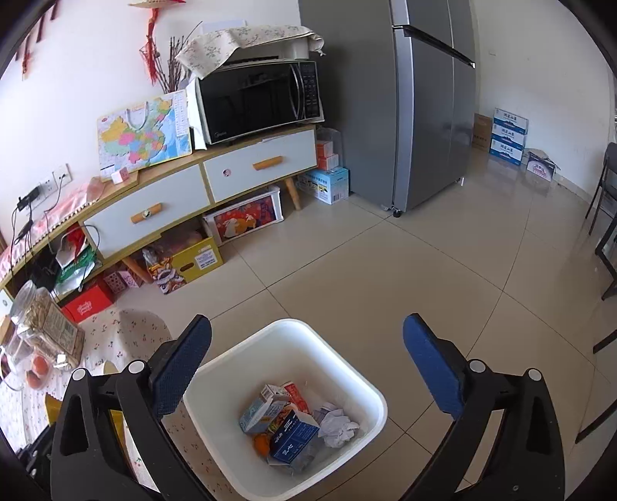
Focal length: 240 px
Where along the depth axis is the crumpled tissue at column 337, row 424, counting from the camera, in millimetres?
~359 millimetres
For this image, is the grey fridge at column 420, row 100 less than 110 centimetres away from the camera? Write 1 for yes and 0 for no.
1
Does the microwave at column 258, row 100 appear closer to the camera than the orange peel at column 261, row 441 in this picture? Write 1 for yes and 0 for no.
0
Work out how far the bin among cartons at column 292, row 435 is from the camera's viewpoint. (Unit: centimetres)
~33.9 centimetres
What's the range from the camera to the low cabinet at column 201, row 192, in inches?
~30.5 inches
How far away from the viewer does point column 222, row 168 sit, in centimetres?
~77.6 centimetres
